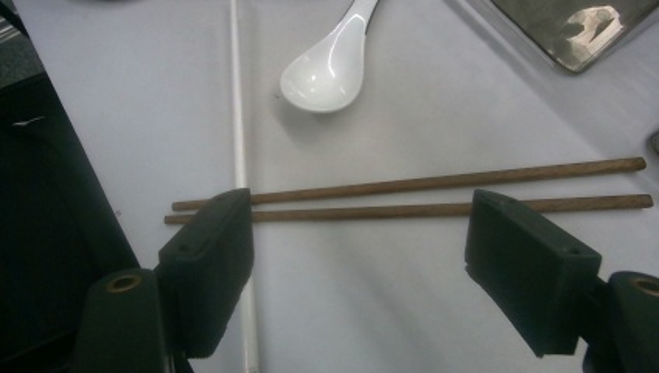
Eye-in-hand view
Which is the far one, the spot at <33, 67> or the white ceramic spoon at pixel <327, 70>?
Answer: spot at <33, 67>
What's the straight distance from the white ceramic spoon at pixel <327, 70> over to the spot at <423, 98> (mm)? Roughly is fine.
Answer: 59
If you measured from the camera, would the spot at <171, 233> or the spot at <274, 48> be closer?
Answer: spot at <171, 233>
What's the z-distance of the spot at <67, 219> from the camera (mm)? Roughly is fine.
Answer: 193
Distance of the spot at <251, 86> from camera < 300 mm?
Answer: Yes
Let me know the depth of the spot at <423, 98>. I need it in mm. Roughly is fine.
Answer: 199
